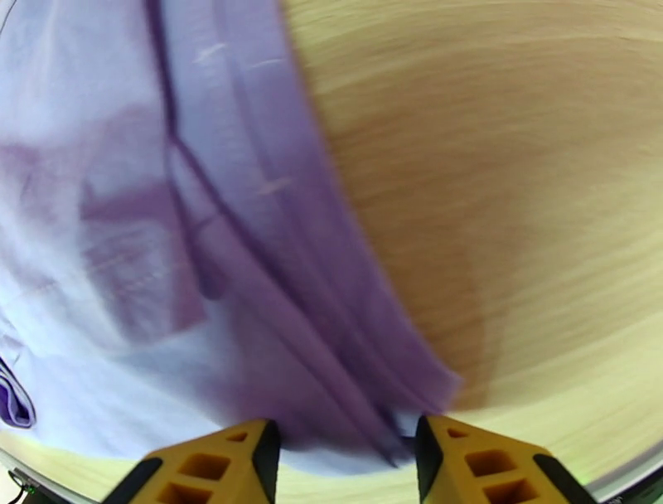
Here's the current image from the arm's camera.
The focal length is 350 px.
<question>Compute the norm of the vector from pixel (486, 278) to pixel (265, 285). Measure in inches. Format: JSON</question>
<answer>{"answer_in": 2.1}</answer>
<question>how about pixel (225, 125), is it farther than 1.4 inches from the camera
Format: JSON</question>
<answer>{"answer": true}</answer>
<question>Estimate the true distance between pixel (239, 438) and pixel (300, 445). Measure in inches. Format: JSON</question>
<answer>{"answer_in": 1.2}</answer>
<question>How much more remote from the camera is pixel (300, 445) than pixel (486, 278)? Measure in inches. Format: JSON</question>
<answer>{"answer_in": 0.8}</answer>
